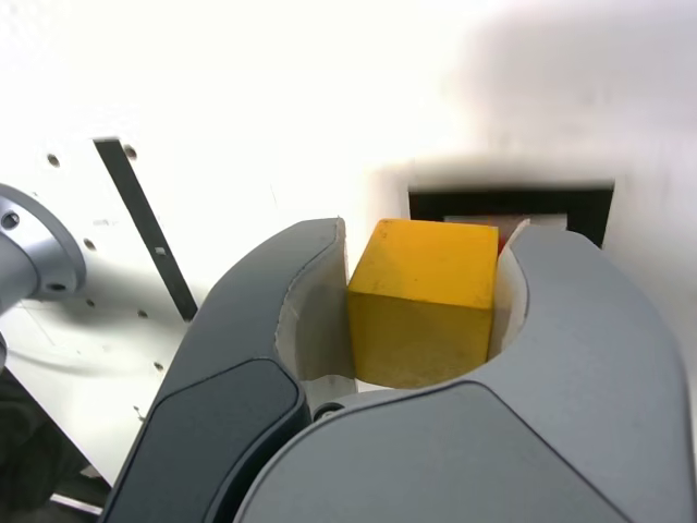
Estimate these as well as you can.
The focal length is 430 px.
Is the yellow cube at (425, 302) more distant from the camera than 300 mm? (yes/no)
no
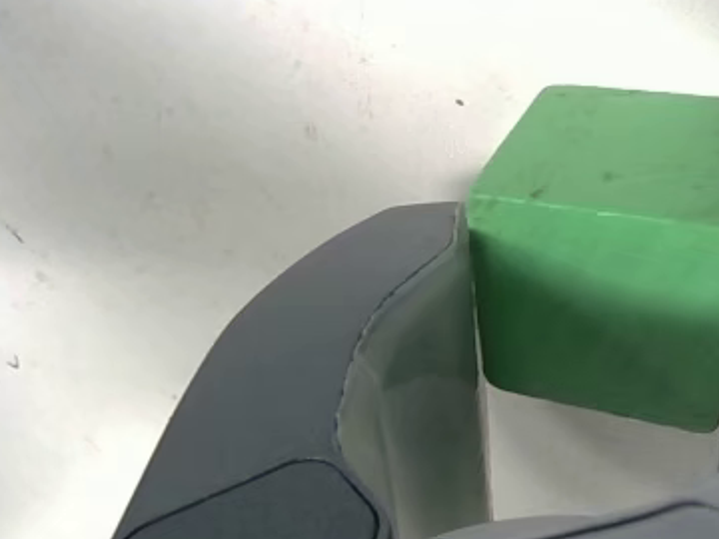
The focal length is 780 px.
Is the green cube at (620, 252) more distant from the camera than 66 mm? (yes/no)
yes
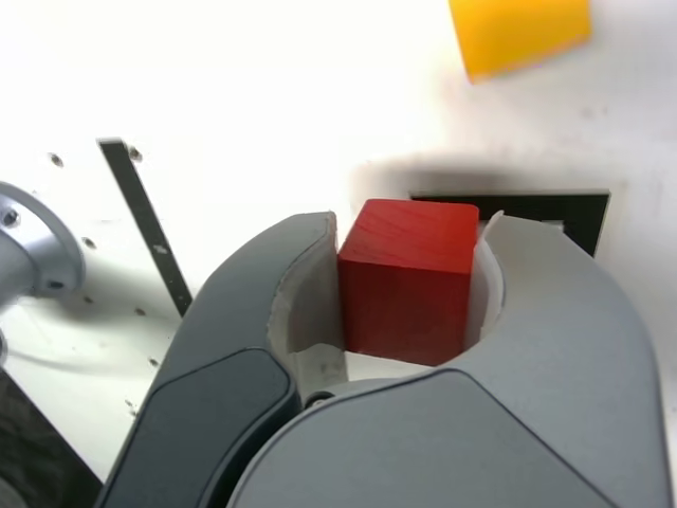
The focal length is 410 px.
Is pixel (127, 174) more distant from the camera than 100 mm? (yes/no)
yes
